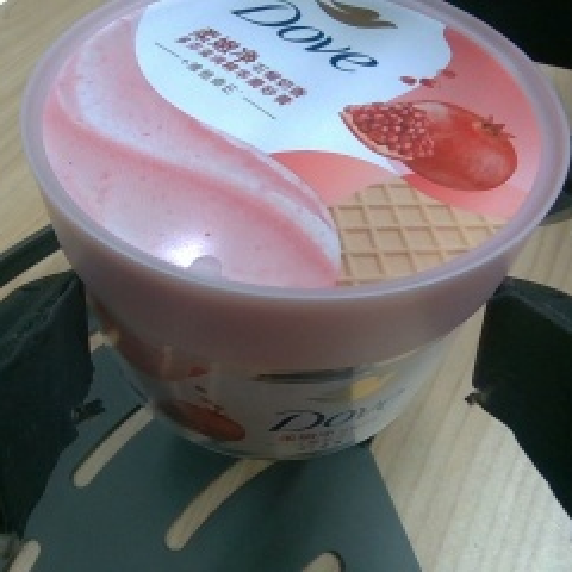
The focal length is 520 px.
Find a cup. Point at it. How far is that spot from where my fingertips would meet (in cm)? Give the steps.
Where the fingertips would meet: pixel (280, 321), depth ≈ 11.4 cm
Cup: pixel (296, 153), depth ≈ 7.7 cm
Forward = object depth − fingertip depth = 7.7 − 11.4 = -3.7 cm
Right of the fingertips ≈ -0.1 cm
Down from the fingertips ≈ -2.7 cm
Straight-line distance = √(forward² + right² + down²) = √((-3.7)² + (-0.1)² + (-2.7)²) = 4.6 cm
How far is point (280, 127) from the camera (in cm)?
8.0
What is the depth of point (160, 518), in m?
0.17
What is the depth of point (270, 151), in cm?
7.7
